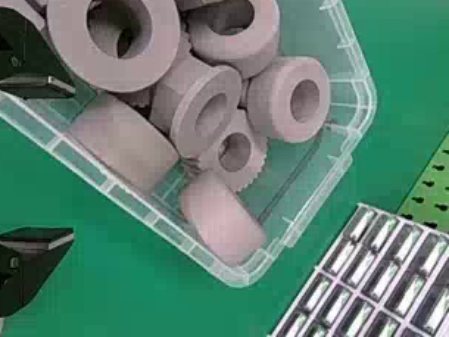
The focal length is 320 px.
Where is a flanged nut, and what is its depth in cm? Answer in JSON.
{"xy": [231, 25], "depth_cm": 36.7}
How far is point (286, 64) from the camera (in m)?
0.342
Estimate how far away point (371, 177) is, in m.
0.668
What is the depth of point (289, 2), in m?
0.329
